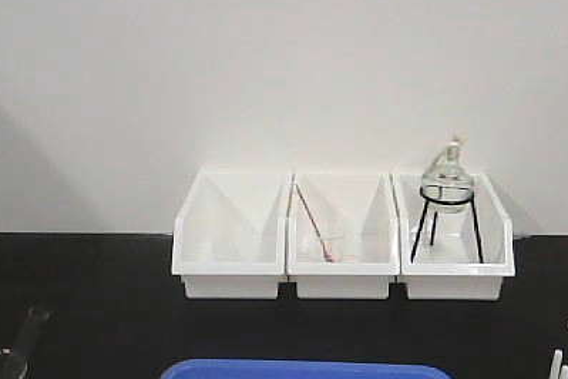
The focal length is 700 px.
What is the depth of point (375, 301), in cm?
99.0
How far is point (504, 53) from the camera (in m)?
1.062
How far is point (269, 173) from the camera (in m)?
1.138
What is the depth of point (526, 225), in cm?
117.3
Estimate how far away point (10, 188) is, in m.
1.171
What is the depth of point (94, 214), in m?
1.176
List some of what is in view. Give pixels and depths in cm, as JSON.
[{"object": "small clear beaker in bin", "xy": [319, 245], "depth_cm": 111.4}, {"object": "glass flask", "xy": [449, 183], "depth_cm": 101.8}]
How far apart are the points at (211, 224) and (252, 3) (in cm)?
35.8
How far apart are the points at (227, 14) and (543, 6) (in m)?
0.469
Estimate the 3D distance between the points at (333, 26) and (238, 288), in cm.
41.3
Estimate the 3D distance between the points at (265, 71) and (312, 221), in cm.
24.9
